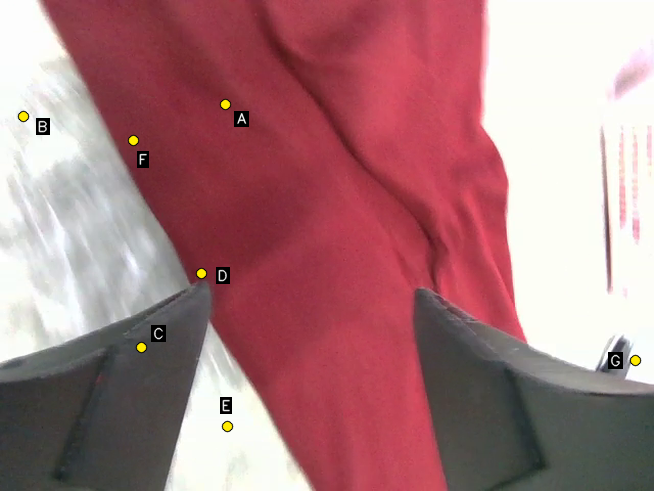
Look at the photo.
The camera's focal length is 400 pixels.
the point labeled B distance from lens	12.9 cm
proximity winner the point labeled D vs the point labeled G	the point labeled D
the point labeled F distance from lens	14.9 cm
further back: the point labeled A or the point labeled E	the point labeled E
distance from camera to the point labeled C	9.7 cm
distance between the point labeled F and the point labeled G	87.4 cm
